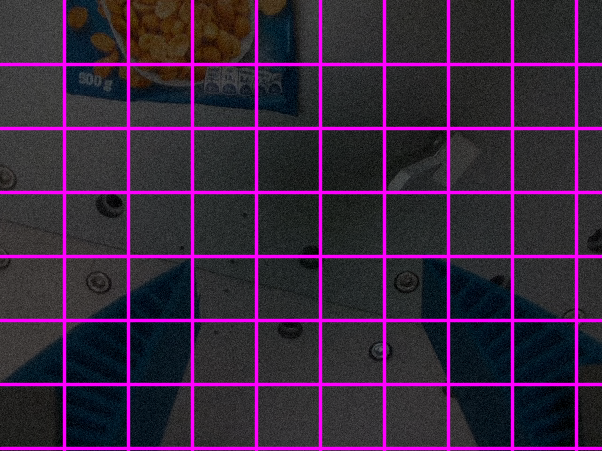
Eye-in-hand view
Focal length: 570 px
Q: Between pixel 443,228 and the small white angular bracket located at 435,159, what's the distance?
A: 0.046 meters
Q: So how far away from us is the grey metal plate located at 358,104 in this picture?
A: 0.289 meters
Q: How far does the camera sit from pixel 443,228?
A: 0.320 meters
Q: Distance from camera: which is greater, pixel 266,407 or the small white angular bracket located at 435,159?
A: pixel 266,407
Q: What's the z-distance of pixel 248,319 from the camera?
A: 0.346 meters
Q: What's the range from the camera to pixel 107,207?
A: 0.313 meters
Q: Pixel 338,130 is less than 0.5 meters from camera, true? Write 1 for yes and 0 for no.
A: 1
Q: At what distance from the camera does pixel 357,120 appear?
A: 0.292 meters
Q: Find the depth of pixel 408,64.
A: 0.280 meters
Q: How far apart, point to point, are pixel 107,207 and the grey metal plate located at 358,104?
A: 0.147 meters
